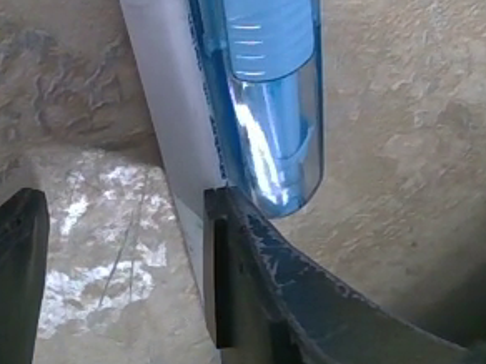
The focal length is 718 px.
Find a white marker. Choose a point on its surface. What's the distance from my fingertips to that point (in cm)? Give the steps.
Where the fingertips would meet: at (134, 204), depth ≈ 14.8 cm
White marker: at (162, 77), depth ≈ 14.2 cm
Ahead = object depth - fingertip depth = 14.2 - 14.8 = -0.6 cm
Right of the fingertips ≈ 0.6 cm
Down from the fingertips ≈ -2.6 cm
Straight-line distance = √(ahead² + right² + down²) = √((-0.6)² + 0.6² + (-2.6)²) = 2.7 cm
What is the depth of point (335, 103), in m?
0.166
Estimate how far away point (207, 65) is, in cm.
14.3
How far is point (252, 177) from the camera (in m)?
0.153
